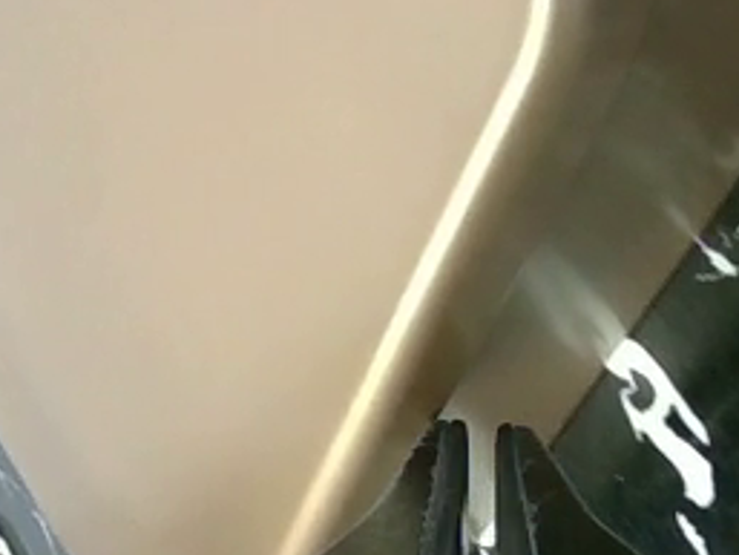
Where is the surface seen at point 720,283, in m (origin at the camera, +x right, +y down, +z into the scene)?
(0.054, 0.001, 0.169)

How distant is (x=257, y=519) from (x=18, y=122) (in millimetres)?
80

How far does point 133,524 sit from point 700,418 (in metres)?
0.10

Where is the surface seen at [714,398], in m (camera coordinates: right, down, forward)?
(0.055, 0.019, 0.174)

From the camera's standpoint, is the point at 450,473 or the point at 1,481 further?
the point at 1,481

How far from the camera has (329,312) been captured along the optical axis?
14.2 cm

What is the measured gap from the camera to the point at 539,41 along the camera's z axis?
0.11m

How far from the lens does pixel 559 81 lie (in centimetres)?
10.9

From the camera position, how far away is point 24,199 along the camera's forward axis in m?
0.20

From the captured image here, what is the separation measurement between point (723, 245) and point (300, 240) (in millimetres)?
67

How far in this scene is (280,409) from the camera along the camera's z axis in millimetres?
156

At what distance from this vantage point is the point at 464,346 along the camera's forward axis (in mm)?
140

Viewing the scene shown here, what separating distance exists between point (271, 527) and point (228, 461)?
0.039 feet

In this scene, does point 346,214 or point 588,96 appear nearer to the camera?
point 588,96

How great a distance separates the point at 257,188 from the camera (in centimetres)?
14.6

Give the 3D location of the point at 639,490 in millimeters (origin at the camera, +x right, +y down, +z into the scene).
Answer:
(47, 37, 192)

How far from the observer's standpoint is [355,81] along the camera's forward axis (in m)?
0.13

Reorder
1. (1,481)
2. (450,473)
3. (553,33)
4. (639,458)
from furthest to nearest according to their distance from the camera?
(1,481) → (639,458) → (450,473) → (553,33)

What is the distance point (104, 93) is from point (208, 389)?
0.05 m

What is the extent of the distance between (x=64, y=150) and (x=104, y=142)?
0.047 ft

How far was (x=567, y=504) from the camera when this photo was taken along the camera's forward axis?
0.362ft

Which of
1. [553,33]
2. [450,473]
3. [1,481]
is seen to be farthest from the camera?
[1,481]

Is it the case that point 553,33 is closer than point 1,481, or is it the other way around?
point 553,33
